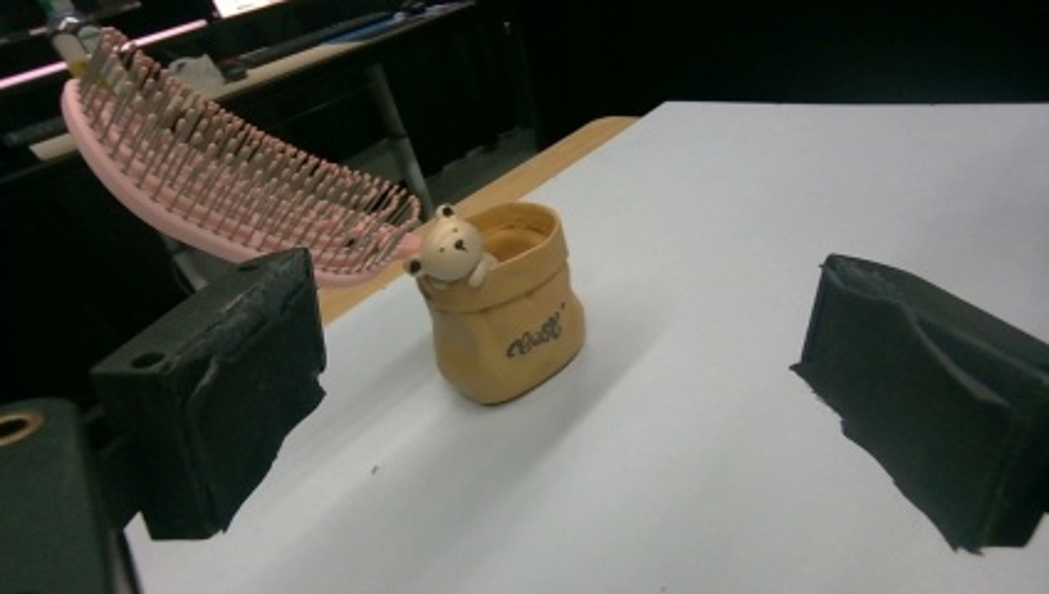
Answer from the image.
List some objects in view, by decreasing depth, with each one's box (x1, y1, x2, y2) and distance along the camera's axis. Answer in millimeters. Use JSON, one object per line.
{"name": "tan bag-shaped pot", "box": [413, 203, 584, 403], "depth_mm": 256}
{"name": "pink hair brush", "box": [62, 30, 421, 287], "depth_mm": 176}

